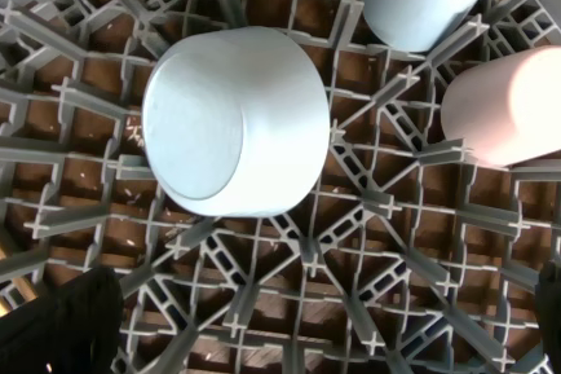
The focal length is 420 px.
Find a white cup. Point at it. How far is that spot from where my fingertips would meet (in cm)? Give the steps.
Where the fingertips would meet: at (318, 301), depth ~ 9.5 cm
White cup: at (235, 105), depth ~ 20.7 cm
Ahead = object depth - fingertip depth = 20.7 - 9.5 = 11.2 cm
Right of the fingertips ~ -4.1 cm
Down from the fingertips ~ -5.5 cm
Straight-line distance = sqrt(ahead**2 + right**2 + down**2) = sqrt(11.2**2 + (-4.1)**2 + (-5.5)**2) = 13.1 cm
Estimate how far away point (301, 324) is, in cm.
31.4
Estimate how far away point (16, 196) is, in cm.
30.4
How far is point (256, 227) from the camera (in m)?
0.30
